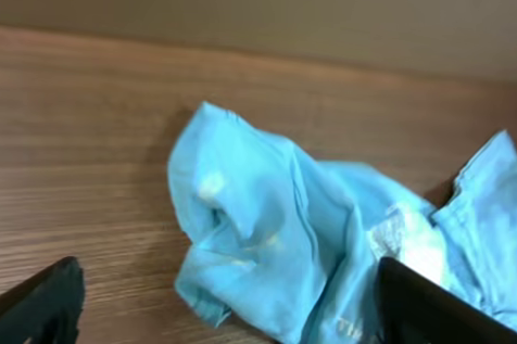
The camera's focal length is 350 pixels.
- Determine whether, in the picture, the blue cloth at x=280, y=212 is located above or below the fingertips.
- The blue cloth at x=280, y=212 appears above the fingertips in the picture.
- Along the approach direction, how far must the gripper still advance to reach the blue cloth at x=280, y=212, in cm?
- About 12.2 cm.
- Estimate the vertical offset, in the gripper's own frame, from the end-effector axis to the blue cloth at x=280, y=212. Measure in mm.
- Move the gripper 69 mm down.
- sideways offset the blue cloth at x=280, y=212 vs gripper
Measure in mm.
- Around 33 mm right.
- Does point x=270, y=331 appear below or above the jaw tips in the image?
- In the image, point x=270, y=331 is below the jaw tips.
